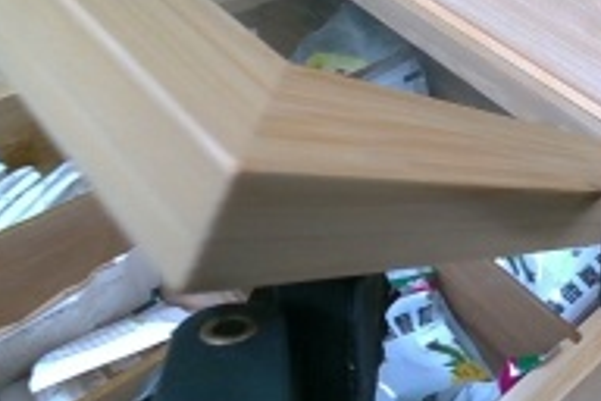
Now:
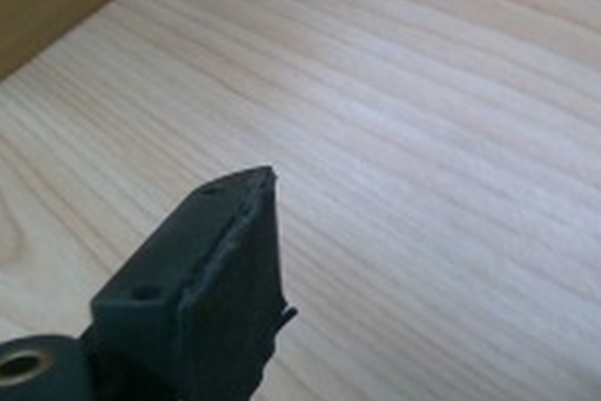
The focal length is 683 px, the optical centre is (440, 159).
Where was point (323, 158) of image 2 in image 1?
out of view
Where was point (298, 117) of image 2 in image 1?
out of view
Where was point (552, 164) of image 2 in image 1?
out of view
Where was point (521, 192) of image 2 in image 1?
out of view
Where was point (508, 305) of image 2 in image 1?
out of view
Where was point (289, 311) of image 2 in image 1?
out of view
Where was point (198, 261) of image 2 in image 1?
on the gripper
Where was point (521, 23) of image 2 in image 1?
out of view
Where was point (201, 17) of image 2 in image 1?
out of view
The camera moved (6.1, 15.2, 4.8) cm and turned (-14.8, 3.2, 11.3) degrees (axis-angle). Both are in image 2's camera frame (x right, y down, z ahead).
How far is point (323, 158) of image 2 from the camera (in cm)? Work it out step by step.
Match in image 1: out of view, so can't triangulate
Depth by eye ≈ 14.9 cm
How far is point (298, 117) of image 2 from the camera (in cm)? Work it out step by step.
Match in image 1: out of view, so can't triangulate
Depth by eye ≈ 15.4 cm
